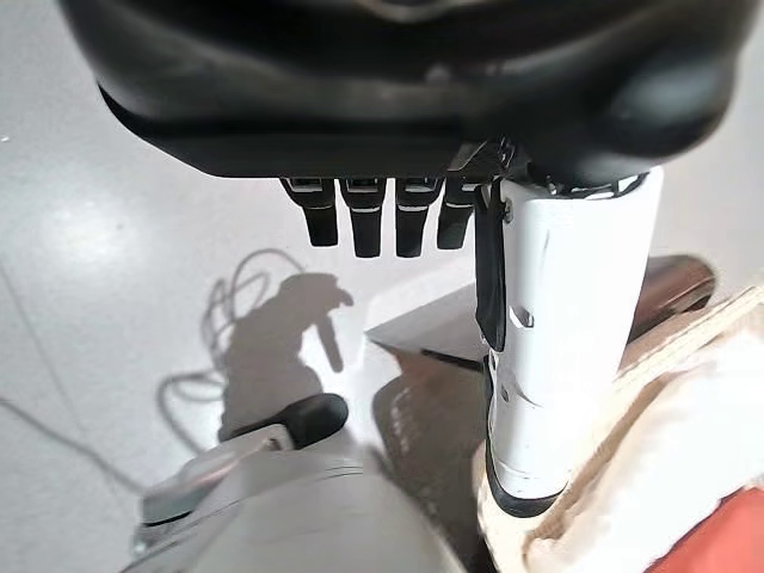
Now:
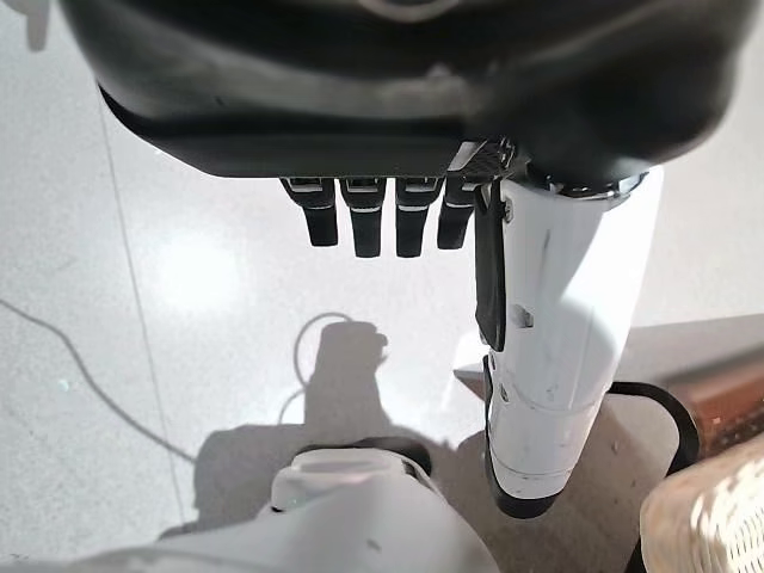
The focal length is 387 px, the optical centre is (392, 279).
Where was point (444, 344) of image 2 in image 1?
[354, 310]
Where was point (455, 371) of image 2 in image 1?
[366, 332]
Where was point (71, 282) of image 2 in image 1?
out of view
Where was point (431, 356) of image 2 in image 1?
[342, 323]
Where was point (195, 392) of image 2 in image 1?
[110, 396]
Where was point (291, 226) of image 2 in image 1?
[180, 210]
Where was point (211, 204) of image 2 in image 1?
[82, 196]
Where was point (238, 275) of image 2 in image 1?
[130, 271]
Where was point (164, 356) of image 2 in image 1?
[67, 367]
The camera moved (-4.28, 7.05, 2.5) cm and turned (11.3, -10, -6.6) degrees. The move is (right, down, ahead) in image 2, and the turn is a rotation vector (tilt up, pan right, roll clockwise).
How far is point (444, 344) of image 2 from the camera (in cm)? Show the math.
In image 1: (354, 310)
Lens distortion: small
Corrected for the turn = (354, 310) rotated by (-11.3, 10, 6.6) degrees = (414, 388)
Disparity in y = 388 - 344 = 44 px
Pixels from centre = 388 - 279 = 109 px
Depth = (focal length × move down - pixels from centre × move ahead) / disparity = (387 × 7.05 - 109 × 2.5) / 44 = (2728.35 - 272.5) / 44 = 2455.85 / 44 = 55.8 cm
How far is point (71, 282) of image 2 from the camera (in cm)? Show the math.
In image 1: out of view, so can't triangulate
Estimated depth ≈ 52.7 cm
